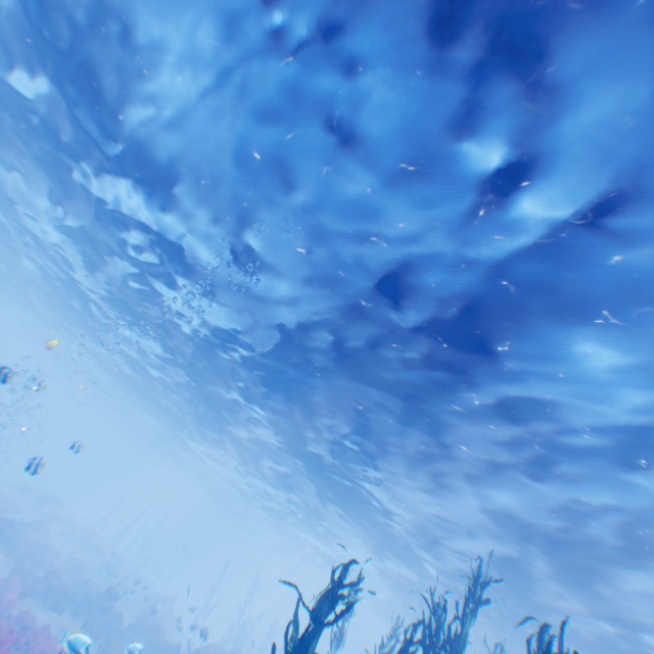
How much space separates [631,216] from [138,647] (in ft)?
57.6

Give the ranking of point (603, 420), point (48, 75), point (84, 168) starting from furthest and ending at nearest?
point (84, 168) > point (48, 75) > point (603, 420)

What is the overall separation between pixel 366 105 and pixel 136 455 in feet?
290

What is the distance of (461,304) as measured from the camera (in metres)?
7.88

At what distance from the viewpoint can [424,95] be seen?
5.77 metres

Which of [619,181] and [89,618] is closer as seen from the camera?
[619,181]

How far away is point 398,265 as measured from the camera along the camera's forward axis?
8.15m

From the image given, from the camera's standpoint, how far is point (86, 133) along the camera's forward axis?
11547 mm

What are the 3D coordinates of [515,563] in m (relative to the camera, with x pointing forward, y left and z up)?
(14.09, -8.13, -10.20)

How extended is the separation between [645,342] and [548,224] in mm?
3049

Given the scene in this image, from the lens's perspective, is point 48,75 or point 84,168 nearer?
point 48,75

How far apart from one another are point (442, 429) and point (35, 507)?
135ft

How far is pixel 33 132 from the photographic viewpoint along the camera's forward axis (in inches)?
526

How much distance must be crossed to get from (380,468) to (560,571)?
299 inches

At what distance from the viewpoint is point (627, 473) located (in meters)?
8.32

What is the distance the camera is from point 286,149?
782cm

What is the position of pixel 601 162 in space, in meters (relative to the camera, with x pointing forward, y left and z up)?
(5.11, -4.28, 2.56)

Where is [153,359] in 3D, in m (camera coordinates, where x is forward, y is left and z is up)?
(23.50, 12.45, -2.31)

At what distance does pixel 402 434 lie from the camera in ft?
41.5

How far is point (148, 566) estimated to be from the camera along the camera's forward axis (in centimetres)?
6406

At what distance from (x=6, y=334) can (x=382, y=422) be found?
272 feet

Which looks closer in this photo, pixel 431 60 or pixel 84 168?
pixel 431 60

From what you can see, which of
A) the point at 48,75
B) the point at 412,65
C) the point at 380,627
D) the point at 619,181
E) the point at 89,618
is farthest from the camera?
the point at 380,627
